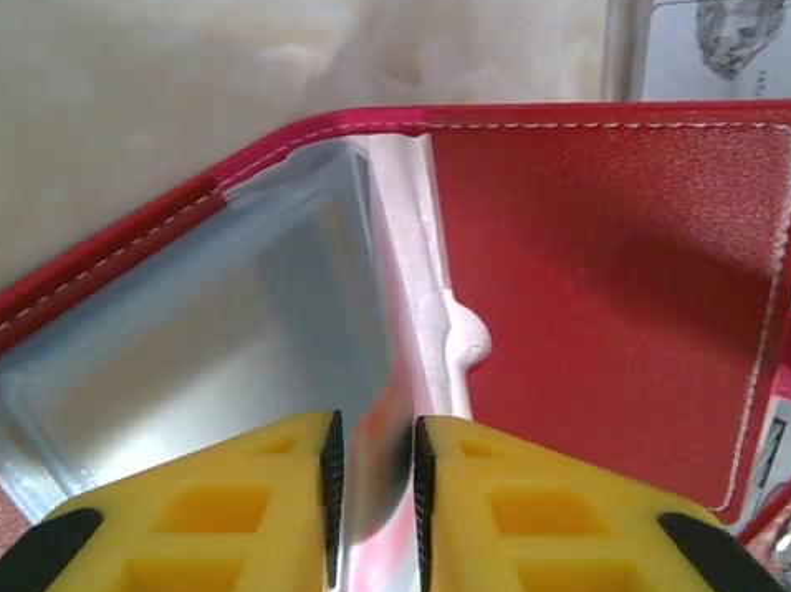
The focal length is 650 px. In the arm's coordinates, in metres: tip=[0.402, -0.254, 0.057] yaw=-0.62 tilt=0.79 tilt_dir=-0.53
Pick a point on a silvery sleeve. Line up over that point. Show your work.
Silvery sleeve: pixel (171, 367)
Where the gripper would land: (261, 360)
Offset right in the image ≈ -0.016 m
Offset up in the image ≈ 0.006 m
Image right, in the arm's axes = (cos(yaw), sin(yaw)) = (cos(-0.62), sin(-0.62)) = (0.814, -0.581)
Image up, in the arm's axes = (-sin(yaw), cos(yaw)) = (0.581, 0.814)
Move = offset right * image right + offset up * image up = -0.016 * (0.814, -0.581) + 0.006 * (0.581, 0.814) = (-0.010, 0.014) m
New position = tip + move = (0.402, -0.254) + (-0.010, 0.014) = (0.392, -0.240) m
Length of the move = sqrt((-0.010)^2 + 0.014^2) = 0.017 m
Lined up before moving (within 0.02 m)? 0.017 < 0.02, so yes
